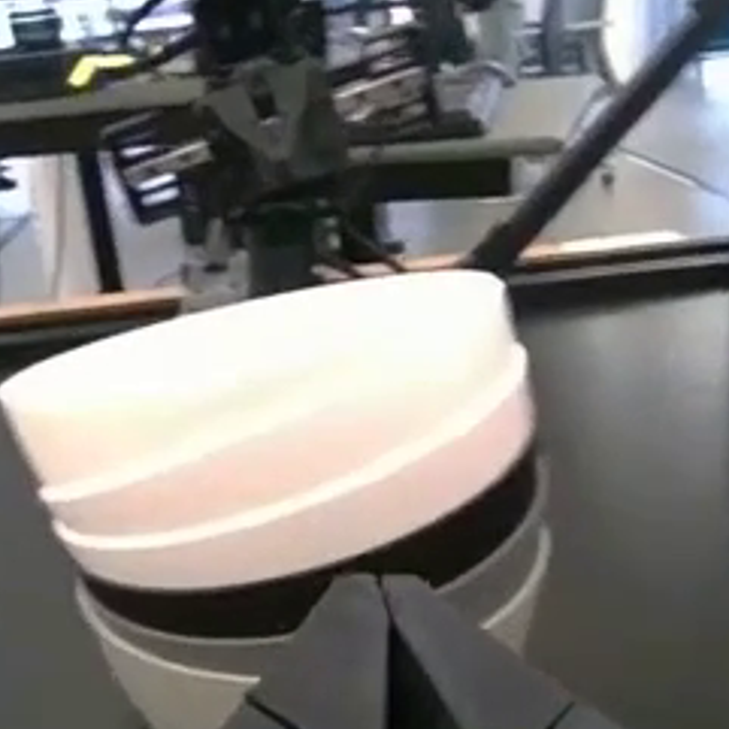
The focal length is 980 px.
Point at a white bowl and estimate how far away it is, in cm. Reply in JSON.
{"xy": [273, 539], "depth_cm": 24.4}
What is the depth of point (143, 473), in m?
0.246
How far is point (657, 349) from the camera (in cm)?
62.1
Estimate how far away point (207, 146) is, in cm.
53.0
